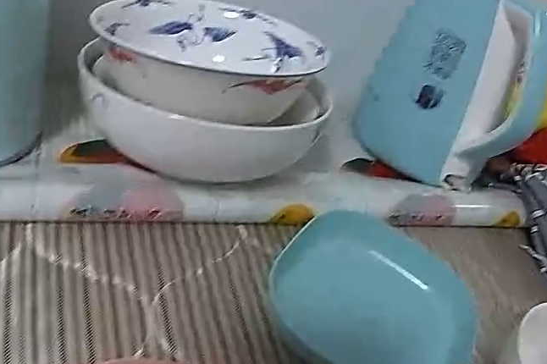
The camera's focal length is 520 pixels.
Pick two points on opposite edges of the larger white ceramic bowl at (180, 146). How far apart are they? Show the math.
True size ≈ 16.1 cm
Edges: (83, 99), (313, 141)
Apparent size = √((313 − 83)² + (141 − 99)²) = 234 px
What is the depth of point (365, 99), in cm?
48.0
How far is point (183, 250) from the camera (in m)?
0.347
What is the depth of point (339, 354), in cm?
31.3
